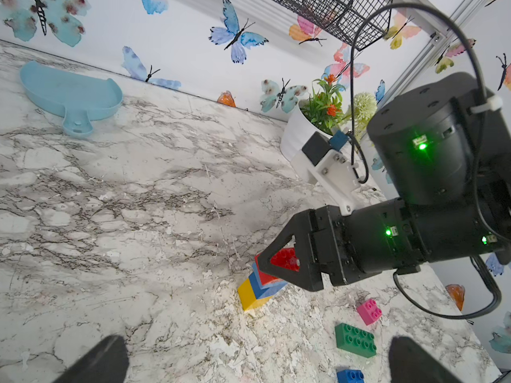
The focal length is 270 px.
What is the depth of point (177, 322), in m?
0.337
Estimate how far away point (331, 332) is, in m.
0.434
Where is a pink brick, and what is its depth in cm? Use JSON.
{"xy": [369, 310], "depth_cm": 47.5}
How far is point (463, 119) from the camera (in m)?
0.148
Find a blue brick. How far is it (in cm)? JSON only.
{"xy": [350, 377], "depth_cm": 37.9}
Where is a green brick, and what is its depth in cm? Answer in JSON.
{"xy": [355, 340], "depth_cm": 42.1}
